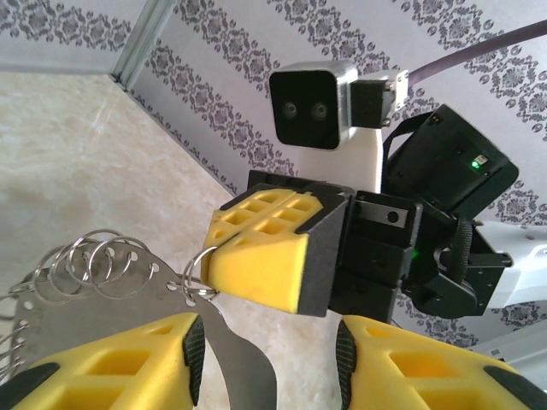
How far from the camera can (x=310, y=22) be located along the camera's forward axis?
616mm

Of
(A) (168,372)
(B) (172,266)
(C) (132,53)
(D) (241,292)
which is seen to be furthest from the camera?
(C) (132,53)

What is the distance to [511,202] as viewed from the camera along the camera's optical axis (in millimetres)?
601

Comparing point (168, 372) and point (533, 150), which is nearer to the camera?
point (168, 372)

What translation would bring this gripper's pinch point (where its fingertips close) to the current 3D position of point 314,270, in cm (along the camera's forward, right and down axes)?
(5.0, 1.9, -0.8)

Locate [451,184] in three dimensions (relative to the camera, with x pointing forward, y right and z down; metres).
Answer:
(0.221, 0.122, -0.015)

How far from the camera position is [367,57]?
603 millimetres

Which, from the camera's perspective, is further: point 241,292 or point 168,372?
point 241,292

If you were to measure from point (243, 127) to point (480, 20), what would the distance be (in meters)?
0.456

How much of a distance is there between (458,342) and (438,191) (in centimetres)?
63.8

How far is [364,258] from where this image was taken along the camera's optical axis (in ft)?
0.581

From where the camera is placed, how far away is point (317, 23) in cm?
61.3

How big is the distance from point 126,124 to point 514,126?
2.232ft

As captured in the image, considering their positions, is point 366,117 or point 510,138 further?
point 510,138

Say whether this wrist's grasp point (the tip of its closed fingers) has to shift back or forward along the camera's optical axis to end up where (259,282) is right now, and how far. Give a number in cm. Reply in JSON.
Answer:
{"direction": "forward", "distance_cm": 3.8}

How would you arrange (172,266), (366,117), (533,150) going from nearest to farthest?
(366,117)
(172,266)
(533,150)

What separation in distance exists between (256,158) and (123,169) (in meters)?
0.295

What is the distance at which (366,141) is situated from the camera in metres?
0.181

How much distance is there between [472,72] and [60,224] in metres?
0.658

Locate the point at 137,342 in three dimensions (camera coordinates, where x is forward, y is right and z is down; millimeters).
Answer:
(73, -29, 30)

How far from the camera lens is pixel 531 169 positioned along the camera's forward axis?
1.889 ft

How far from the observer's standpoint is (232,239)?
136 mm

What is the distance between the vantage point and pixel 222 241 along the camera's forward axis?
0.135m

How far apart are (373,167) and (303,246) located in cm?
7.9

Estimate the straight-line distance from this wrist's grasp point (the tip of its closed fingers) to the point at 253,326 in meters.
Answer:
0.399

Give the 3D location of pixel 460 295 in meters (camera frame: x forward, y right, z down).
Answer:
(0.240, 0.139, 0.063)

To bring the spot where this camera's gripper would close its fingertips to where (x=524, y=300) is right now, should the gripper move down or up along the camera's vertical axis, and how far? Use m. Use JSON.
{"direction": "down", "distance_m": 0.040}
